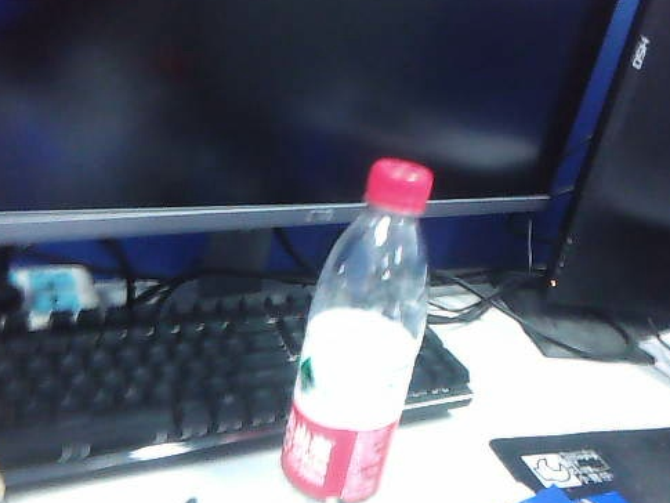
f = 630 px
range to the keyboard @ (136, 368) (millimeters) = 419
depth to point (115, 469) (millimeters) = 389
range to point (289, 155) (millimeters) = 446
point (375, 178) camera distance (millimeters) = 307
